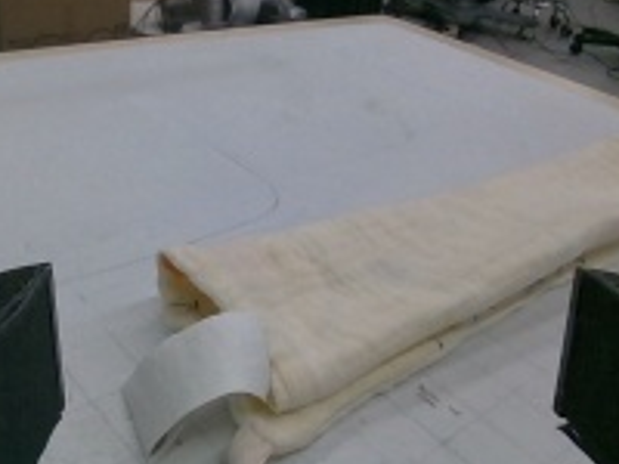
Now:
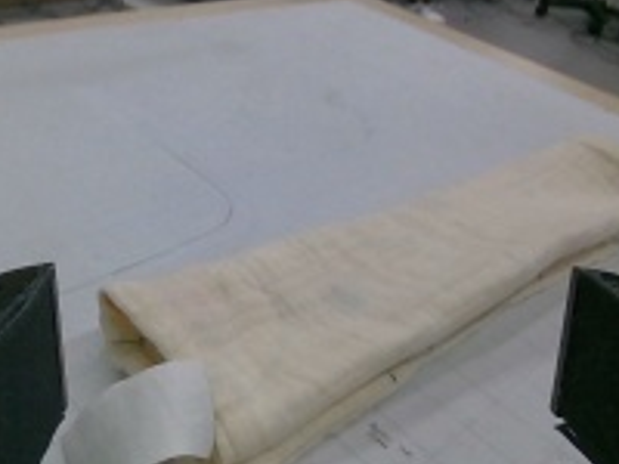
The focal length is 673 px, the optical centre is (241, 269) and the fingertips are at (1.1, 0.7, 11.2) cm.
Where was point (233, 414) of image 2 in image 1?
[287, 362]
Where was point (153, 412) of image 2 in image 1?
[211, 355]
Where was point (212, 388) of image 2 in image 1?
[266, 338]
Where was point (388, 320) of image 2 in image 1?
[434, 288]
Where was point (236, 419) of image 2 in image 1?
[290, 367]
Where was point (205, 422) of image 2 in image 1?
[261, 365]
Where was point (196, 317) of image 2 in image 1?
[250, 279]
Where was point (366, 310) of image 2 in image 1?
[412, 280]
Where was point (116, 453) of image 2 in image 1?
[176, 392]
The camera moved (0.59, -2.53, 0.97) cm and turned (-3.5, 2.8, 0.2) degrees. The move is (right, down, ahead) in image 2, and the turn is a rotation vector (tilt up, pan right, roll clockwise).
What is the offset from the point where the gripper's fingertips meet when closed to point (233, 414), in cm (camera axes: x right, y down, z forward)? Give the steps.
In image 1: (287, 362)
Lens distortion: small
Corrected for the turn = (287, 362) rotated by (3.5, -2.8, -0.2) degrees = (254, 320)
Disparity in y = 320 − 414 = -94 px
Pixels from centre = 320 − 269 = 51 px
Depth = (focal length × move down − pixels from centre × move ahead) ÷ disparity = (673 × (-2.53) − 51 × 0.97) ÷ (-94) = (-1702.69 − 49.47) ÷ (-94) = -1752.16 ÷ (-94) = 18.6 cm
Right of the camera = (x − centre x) × depth ÷ focal length = (233 − 241) × 18.6 ÷ 673 = -0.2 cm
Down from the camera = (y − centre y) × depth ÷ focal length = (414 − 269) × 18.6 ÷ 673 = 4.0 cm
From the fingertips = (right, down, depth) − fingertips = (-0.2, 4.0, 18.6) − (1.1, 0.7, 11.2) = (-1.3, 3.3, 7.4) cm
Between the fingers? no
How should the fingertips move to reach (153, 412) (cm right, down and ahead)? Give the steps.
In image 1: (211, 355)
Lens distortion: small
Corrected for the turn = (211, 355) rotated by (3.5, -2.8, -0.2) degrees = (178, 314)
Disparity in y = 314 − 412 = -98 px
Pixels from centre = 314 − 269 = 45 px
Depth = (focal length × move down − pixels from centre × move ahead) ÷ disparity = (673 × (-2.53) − 45 × 0.97) ÷ (-98) = (-1702.69 − 43.65) ÷ (-98) = -1746.34 ÷ (-98) = 17.8 cm
Right of the camera = (x − centre x) × depth ÷ focal length = (153 − 241) × 17.8 ÷ 673 = -2.3 cm
Down from the camera = (y − centre y) × depth ÷ focal length = (412 − 269) × 17.8 ÷ 673 = 3.8 cm
From the fingertips = (right, down, depth) − fingertips = (-2.3, 3.8, 17.8) − (1.1, 0.7, 11.2) = (-3.4, 3.1, 6.6) cm
Between the fingers? no
